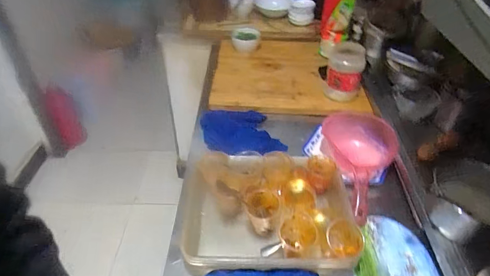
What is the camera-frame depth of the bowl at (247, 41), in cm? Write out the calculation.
Edges: (231, 38), (260, 38)
Physical span parallel to the image plane ≈ 10.5 cm
Apparent span = 260 - 231 = 29 px
Focal length ≈ 340 px
Depth = focal length · physical span / apparent span = 340 · 10.5 / 29 = 123.1 cm
